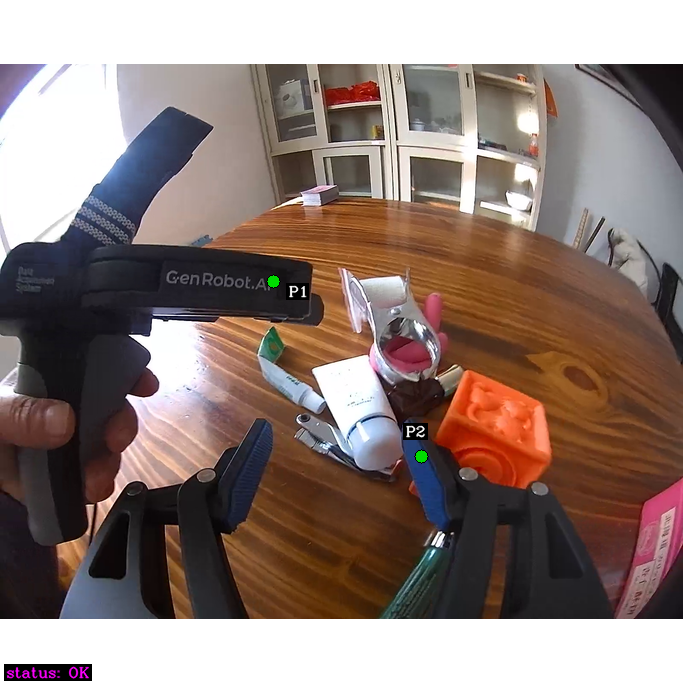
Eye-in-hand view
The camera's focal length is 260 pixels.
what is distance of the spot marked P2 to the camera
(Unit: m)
About 0.089 m.
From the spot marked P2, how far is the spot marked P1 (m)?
About 0.085 m.
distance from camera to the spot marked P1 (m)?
About 0.093 m.
